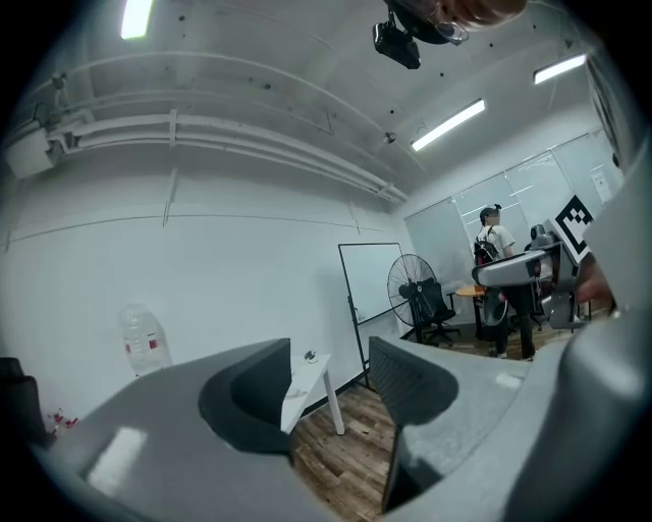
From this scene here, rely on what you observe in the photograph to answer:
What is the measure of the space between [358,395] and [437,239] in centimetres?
283.0

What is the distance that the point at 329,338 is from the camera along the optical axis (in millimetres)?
1605

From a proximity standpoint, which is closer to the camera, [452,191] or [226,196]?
[226,196]

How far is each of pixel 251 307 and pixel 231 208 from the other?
3.227ft

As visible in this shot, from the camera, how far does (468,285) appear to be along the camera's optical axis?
1.938 meters

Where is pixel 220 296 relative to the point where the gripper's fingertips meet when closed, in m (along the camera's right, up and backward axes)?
(-0.898, -0.228, -1.010)

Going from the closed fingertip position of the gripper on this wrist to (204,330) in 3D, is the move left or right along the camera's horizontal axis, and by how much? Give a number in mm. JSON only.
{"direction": "left", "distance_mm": 981}

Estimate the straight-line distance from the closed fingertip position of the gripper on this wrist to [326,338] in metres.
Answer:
1.670

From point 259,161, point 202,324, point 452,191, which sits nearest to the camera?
point 202,324

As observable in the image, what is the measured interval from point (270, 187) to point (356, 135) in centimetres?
181.8

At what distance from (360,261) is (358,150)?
5.580 feet

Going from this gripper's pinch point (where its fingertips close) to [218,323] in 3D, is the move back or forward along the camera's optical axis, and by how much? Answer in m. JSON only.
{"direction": "forward", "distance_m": 0.941}

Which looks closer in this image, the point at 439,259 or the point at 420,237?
the point at 439,259

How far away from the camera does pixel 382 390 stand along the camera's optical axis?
76 millimetres

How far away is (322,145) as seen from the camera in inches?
87.28

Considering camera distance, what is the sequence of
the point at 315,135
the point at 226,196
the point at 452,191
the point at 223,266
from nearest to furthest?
the point at 223,266 → the point at 226,196 → the point at 315,135 → the point at 452,191

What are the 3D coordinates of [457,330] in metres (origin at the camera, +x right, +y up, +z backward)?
(2.087, -1.096, -1.907)

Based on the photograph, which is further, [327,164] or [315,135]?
[315,135]

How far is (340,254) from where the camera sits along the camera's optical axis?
1624 millimetres

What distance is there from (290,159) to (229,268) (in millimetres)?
1298

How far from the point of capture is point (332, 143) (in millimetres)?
2233

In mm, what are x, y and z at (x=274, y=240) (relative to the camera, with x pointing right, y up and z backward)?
(-550, 233, -1546)

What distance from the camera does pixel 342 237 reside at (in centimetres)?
216.0

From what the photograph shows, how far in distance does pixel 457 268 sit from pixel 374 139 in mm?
2780

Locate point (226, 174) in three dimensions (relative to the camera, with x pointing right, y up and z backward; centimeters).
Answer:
(-111.0, 96.8, -138.7)

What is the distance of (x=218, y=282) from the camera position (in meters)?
1.137

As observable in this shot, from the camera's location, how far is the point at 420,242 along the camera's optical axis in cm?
280.1
